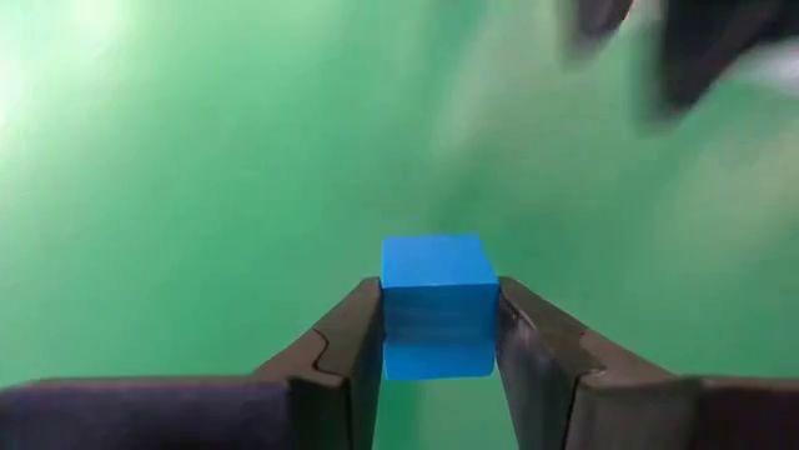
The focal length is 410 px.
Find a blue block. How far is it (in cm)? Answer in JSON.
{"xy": [440, 283], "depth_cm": 9.7}
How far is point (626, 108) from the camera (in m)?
0.26
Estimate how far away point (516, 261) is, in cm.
19.7
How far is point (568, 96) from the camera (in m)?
0.26
